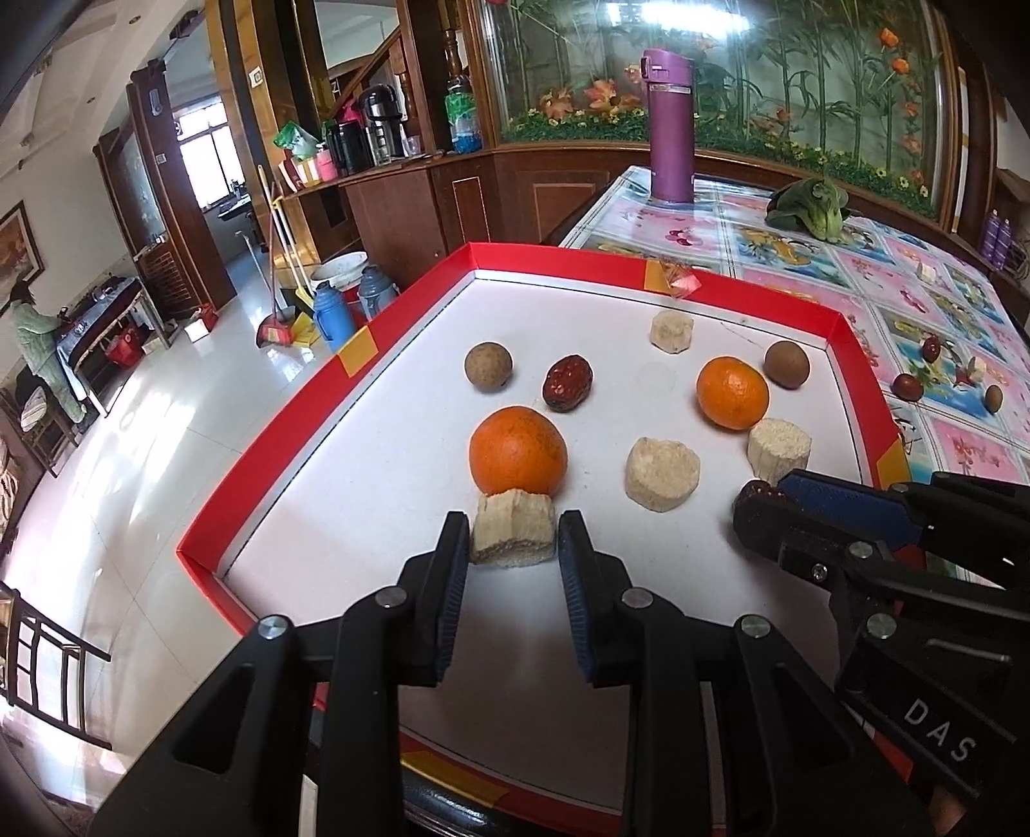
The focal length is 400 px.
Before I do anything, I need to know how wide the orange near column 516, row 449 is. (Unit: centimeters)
About 3.2 cm.
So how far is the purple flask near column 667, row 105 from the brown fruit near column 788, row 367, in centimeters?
Roughly 43.1 cm.
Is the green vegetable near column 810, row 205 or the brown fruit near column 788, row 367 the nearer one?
The brown fruit is nearer.
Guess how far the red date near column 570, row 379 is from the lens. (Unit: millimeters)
It's about 167 mm away.
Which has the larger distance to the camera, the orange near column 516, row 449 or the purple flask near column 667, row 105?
The purple flask is deeper.
